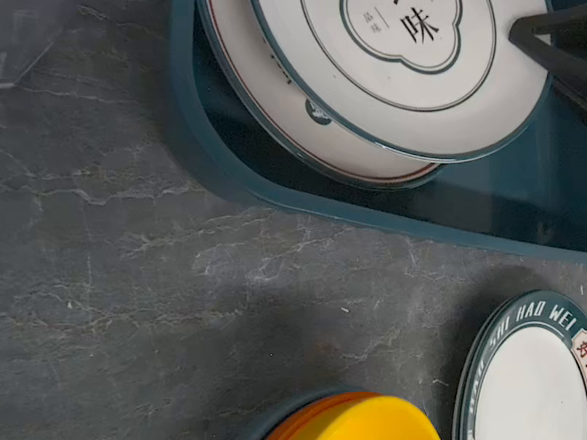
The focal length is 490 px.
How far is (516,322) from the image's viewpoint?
0.350 meters

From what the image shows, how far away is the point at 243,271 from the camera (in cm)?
27.5

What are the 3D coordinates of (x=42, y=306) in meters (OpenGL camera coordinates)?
(-0.098, -0.034, -0.236)

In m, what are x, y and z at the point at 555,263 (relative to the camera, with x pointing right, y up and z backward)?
(0.246, -0.039, -0.415)

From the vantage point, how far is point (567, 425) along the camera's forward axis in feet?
1.219

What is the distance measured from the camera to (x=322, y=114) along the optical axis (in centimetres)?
27.0

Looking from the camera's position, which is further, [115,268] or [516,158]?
[516,158]

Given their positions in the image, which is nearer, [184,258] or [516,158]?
[184,258]

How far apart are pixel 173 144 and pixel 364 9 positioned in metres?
0.130

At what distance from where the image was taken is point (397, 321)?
1.044 ft

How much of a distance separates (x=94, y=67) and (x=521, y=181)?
1.047ft

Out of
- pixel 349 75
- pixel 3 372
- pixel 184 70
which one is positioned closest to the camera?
pixel 184 70

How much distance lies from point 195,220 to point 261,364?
3.10 inches

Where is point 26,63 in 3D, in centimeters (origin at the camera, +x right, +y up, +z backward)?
(-10.8, 6.3, -24.7)

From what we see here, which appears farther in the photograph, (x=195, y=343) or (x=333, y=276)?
(x=333, y=276)

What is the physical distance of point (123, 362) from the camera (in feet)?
0.802

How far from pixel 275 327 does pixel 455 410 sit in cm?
13.1

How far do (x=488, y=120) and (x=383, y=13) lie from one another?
0.290 ft

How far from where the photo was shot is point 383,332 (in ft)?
1.021

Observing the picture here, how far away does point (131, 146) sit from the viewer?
0.261 m

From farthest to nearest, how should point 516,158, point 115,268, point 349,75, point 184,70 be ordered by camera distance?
point 516,158 > point 349,75 > point 115,268 > point 184,70

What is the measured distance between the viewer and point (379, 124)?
0.270 meters

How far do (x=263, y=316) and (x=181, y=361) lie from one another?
45 millimetres
